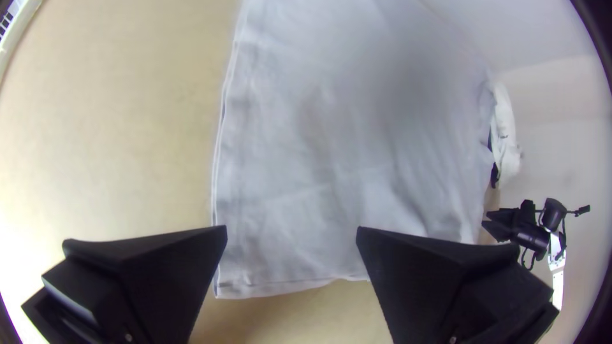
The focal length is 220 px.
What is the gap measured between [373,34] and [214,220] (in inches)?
11.13

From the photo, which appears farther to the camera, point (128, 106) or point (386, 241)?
point (128, 106)

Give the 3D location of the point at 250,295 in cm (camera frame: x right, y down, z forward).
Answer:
(-3.3, 10.1, 16.4)

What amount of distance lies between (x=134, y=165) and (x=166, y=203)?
3.8 centimetres

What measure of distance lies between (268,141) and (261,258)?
0.10m

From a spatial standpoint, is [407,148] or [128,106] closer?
[128,106]

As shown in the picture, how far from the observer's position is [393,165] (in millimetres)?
215

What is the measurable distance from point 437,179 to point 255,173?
0.21 meters

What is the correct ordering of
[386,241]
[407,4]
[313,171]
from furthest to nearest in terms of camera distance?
[407,4], [313,171], [386,241]

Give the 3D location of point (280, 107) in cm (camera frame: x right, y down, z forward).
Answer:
(-0.8, -5.8, 18.0)

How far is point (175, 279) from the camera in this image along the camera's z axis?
6.0 cm

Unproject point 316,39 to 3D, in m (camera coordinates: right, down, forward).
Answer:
(0.027, -0.144, 0.197)

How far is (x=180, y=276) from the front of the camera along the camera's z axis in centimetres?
6.4

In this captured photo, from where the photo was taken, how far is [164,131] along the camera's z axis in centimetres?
14.1

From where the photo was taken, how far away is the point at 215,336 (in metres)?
0.15

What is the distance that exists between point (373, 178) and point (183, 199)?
0.567ft

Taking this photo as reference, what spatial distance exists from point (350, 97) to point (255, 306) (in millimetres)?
216

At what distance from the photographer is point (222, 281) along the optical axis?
0.511ft

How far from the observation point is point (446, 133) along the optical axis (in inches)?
9.40

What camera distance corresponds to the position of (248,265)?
0.17 metres

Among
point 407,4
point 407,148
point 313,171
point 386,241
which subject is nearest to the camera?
point 386,241

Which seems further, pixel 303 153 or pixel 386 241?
pixel 303 153

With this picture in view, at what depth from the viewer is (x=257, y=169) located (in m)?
0.17
